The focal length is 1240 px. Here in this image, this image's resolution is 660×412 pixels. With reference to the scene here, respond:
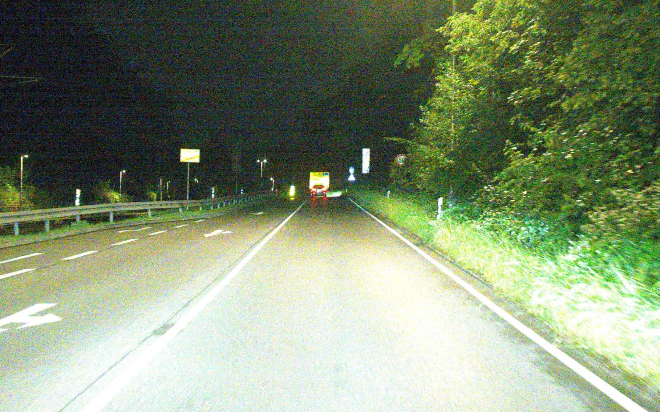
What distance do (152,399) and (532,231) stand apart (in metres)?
11.6

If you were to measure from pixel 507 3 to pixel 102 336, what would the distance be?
1858 cm

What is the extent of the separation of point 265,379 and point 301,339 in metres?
2.41

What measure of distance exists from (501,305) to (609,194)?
194 cm

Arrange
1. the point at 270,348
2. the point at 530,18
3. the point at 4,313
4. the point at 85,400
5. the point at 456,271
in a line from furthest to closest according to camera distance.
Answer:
1. the point at 530,18
2. the point at 456,271
3. the point at 4,313
4. the point at 270,348
5. the point at 85,400

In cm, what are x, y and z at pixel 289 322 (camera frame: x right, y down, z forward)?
(-43, 124, 1331)

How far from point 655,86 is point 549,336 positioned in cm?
498

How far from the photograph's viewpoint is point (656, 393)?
335 inches

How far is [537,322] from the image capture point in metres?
13.6

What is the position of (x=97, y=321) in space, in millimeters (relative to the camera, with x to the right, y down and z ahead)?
(-2471, 1228, 13244)

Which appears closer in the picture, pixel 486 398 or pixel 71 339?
pixel 486 398

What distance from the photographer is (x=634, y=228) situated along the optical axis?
13.4m

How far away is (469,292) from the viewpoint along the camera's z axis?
17.2 metres

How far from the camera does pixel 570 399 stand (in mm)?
8710

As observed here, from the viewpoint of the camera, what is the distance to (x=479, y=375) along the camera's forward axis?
9861 millimetres

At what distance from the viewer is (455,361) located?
34.9ft

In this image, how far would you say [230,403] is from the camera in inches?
329

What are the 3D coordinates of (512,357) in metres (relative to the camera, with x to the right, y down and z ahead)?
(1.58, 1.30, 10.80)

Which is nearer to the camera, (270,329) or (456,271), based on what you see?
(270,329)

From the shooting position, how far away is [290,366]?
33.1 feet

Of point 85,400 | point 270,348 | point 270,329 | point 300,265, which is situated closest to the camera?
point 85,400

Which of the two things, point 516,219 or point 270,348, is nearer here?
point 270,348

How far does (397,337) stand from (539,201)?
8.35 meters
